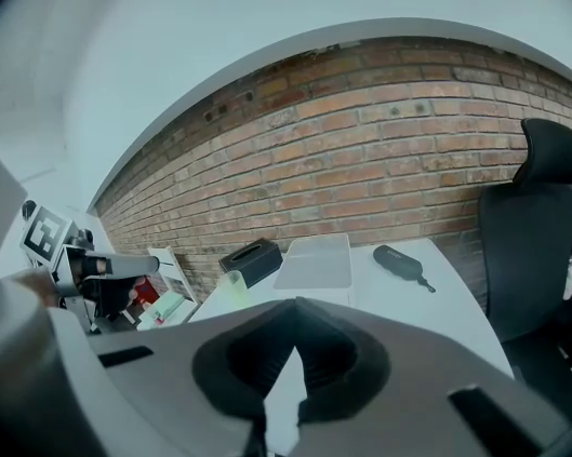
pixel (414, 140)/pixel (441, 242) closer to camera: Pixel (414, 140)
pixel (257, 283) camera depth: 55.2 centimetres
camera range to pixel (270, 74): 40.4 centimetres
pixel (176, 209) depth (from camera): 79.9 centimetres
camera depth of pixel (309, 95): 41.0 centimetres
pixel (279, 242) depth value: 68.1 centimetres
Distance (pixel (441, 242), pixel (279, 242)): 65.2 centimetres
